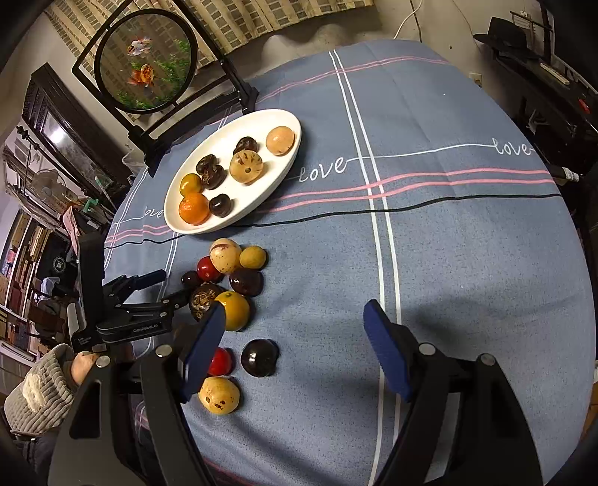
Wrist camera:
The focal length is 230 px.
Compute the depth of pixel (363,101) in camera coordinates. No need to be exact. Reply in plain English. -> Pixel (363,101) is at a depth of 12 inches.
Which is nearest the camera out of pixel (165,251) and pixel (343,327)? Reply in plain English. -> Comparing pixel (165,251) and pixel (343,327), the smaller distance from the camera belongs to pixel (343,327).
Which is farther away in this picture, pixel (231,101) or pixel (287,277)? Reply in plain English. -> Between pixel (231,101) and pixel (287,277), the one lying at greater depth is pixel (231,101).
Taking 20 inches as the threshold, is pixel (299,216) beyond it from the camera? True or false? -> false
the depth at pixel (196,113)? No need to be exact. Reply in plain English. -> Pixel (196,113) has a depth from the camera of 19 inches.
